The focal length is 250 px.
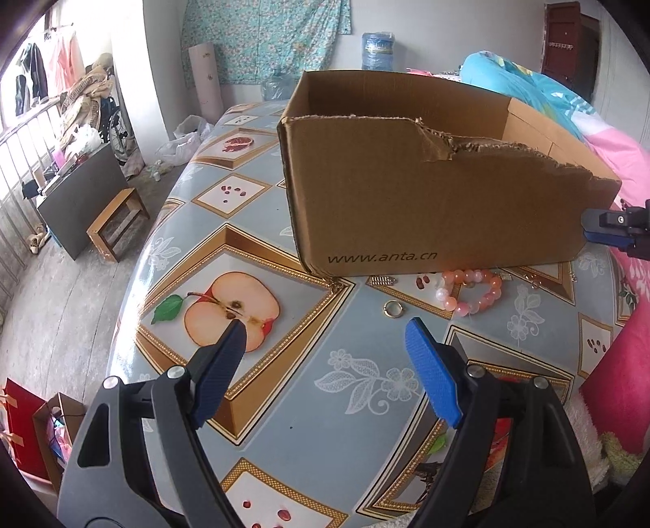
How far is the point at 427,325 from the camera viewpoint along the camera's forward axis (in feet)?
0.50

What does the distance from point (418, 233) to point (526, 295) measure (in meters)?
0.13

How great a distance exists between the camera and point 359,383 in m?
0.13

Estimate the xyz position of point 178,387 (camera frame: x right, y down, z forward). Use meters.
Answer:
(-0.047, 0.040, 0.060)

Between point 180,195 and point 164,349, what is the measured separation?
0.645 feet

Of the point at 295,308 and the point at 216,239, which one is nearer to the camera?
the point at 295,308

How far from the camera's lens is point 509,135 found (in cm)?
24.9

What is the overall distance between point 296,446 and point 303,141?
15.4cm

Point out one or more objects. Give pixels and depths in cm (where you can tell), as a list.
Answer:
- wooden stool [111,211]
- fruit-patterned table [284,405]: 12.2 cm
- gold ring [393,308]
- pink bead bracelet [473,290]
- torn-rimmed cardboard box [426,183]: 11.5 cm

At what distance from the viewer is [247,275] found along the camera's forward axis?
0.18m

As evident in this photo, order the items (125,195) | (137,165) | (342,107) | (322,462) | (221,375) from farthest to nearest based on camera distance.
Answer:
(137,165) > (125,195) > (342,107) > (322,462) > (221,375)

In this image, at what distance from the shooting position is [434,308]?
0.529ft

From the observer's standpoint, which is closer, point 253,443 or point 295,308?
point 253,443

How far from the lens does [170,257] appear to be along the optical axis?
194 millimetres

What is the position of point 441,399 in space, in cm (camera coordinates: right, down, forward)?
(3.9, 4.8, 6.8)

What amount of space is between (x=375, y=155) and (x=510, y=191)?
0.278ft

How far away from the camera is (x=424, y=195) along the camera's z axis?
0.12 m

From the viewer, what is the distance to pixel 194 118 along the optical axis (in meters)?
1.42
